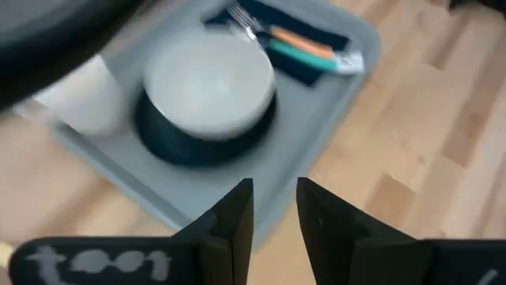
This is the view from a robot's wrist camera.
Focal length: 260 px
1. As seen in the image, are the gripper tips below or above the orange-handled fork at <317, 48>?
In the image, the gripper tips are below the orange-handled fork at <317, 48>.
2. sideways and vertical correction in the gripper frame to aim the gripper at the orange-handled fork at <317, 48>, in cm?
The sideways and vertical offset from the gripper's axis to the orange-handled fork at <317, 48> is 9.2 cm to the right and 6.1 cm up.
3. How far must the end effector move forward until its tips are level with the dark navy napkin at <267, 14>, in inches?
For the fingertips to be even with the dark navy napkin at <267, 14>, the arm must advance 16.9 in.
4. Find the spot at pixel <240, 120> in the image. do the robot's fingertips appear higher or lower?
The robot's fingertips are lower in the image.
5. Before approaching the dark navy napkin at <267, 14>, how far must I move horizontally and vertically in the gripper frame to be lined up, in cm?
Aligning the claw with the dark navy napkin at <267, 14> in the gripper's own frame takes 1.2 cm to the right and 12.1 cm up.
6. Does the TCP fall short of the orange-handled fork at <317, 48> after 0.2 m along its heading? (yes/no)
yes
